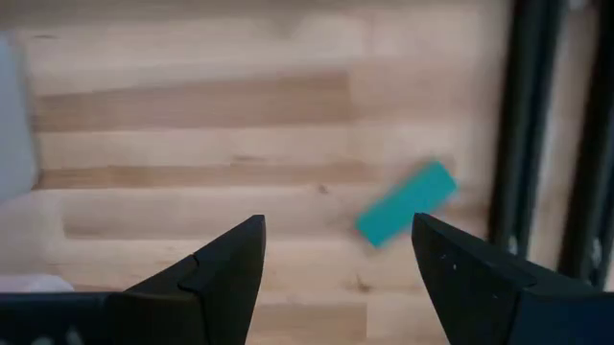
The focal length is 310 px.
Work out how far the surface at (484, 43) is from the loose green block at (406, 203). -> 123 millimetres
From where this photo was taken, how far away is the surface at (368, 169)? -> 234 millimetres
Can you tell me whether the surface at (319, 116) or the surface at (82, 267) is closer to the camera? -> the surface at (319, 116)
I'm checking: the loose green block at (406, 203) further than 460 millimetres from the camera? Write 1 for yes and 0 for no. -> 0
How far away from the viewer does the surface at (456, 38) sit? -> 211 millimetres
